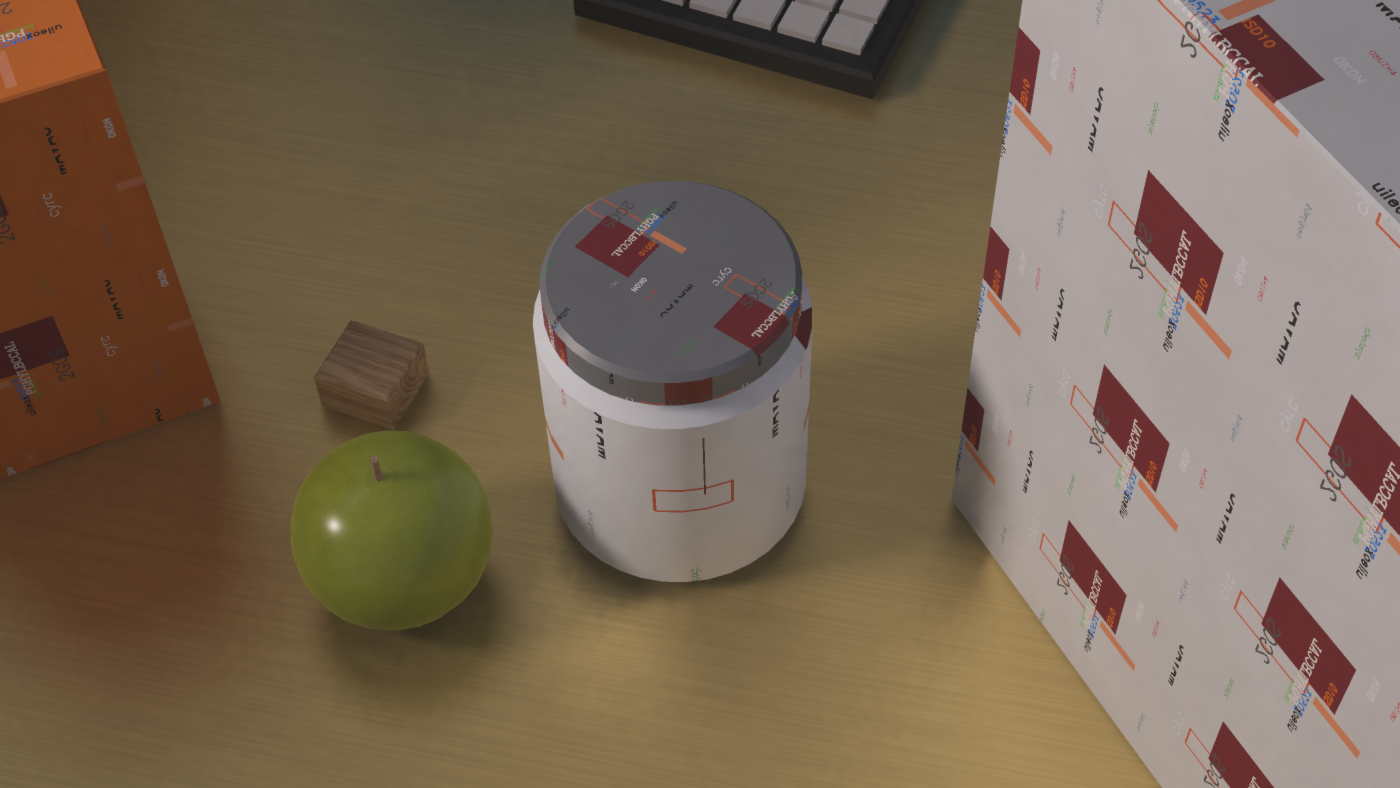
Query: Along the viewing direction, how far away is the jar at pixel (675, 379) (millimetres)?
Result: 595
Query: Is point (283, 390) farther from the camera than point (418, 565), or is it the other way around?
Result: point (283, 390)
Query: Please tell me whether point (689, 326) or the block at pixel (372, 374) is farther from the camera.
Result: block at pixel (372, 374)
